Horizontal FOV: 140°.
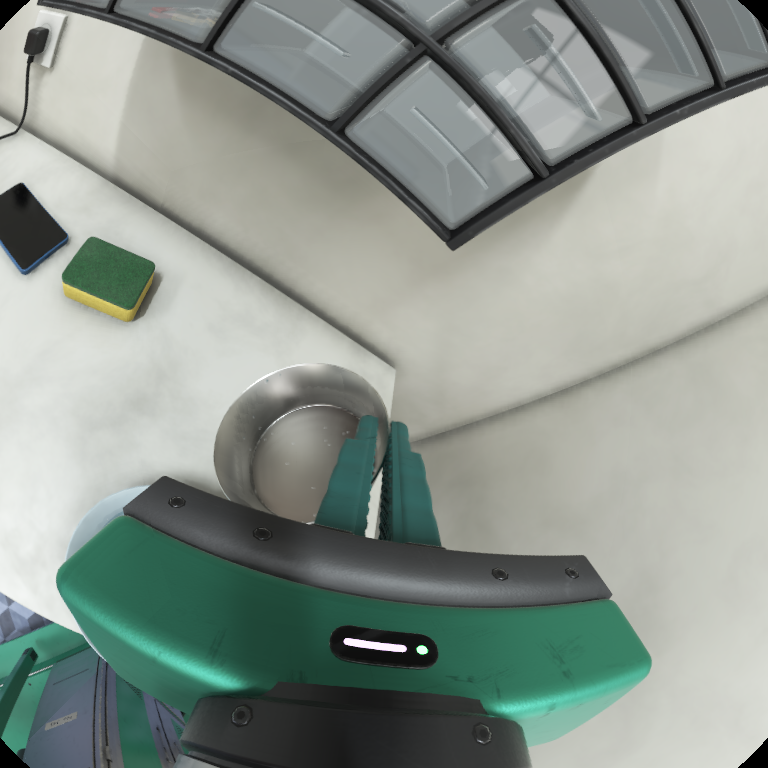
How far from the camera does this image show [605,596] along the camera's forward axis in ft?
0.183

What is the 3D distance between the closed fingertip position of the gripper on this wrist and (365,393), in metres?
0.033

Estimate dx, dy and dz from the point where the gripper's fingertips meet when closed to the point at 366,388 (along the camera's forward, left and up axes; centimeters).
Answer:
(1.1, 1.0, 3.1)

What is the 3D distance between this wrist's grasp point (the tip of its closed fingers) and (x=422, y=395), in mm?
412

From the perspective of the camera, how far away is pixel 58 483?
0.156 m

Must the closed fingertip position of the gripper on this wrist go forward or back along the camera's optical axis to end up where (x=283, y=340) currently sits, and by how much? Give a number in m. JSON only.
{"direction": "forward", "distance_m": 0.184}

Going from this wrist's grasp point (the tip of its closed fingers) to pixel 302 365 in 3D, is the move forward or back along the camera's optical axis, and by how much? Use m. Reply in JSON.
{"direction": "forward", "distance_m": 0.023}

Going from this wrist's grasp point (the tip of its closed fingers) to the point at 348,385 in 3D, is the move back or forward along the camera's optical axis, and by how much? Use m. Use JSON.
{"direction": "forward", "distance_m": 0.024}

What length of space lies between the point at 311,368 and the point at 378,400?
6.0cm

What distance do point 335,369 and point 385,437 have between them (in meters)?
0.065

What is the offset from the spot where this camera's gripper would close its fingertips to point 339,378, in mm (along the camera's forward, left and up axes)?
(24, 31, 38)

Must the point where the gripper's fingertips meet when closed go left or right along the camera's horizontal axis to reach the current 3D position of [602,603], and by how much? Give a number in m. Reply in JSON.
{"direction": "right", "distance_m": 0.057}

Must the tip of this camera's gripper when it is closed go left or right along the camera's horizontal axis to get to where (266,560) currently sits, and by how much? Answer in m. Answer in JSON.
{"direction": "left", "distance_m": 0.023}

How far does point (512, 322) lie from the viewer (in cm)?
42.5

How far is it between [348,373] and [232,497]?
0.378 feet

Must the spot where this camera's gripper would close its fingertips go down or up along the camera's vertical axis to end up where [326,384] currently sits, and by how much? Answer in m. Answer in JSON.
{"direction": "up", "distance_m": 0.033}

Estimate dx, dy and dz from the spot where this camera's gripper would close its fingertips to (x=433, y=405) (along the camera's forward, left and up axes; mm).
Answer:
(430, -103, -10)

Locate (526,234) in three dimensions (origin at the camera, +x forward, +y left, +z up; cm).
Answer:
(30.9, -16.4, 17.2)

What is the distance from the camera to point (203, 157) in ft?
0.844

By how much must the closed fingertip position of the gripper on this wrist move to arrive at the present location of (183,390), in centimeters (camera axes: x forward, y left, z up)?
(7.1, 20.3, 2.7)
